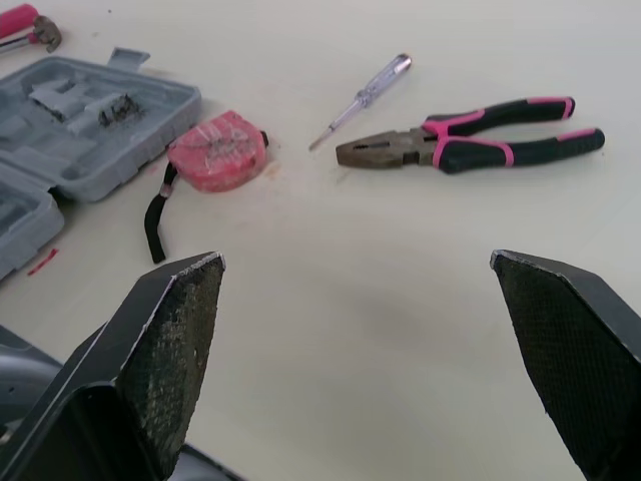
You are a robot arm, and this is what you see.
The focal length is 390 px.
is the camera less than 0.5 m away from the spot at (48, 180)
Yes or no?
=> Yes.
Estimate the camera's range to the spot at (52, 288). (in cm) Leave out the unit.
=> 20.9
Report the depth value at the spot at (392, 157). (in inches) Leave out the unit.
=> 9.0
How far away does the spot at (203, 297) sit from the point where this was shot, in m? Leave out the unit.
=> 0.086
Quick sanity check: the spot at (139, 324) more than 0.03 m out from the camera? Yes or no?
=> Yes.
